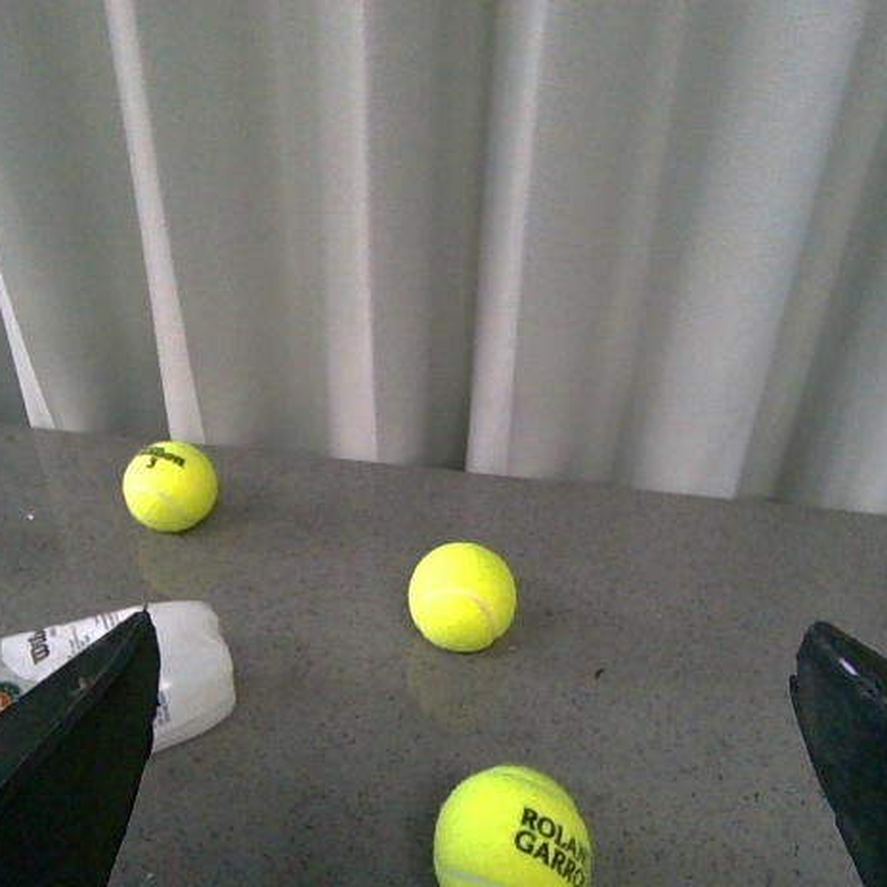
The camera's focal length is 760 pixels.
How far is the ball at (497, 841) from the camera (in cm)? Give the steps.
Physical size ~ 6.8 cm
Endpoints: (434, 841), (589, 841)
Apparent size = 589 - 434 = 155 px
Distance from the camera = focal length * physical size / apparent size = 760 * 6.8 / 155 = 33.3 cm
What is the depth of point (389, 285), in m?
0.60
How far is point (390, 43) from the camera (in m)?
0.51
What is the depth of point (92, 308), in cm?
68.3
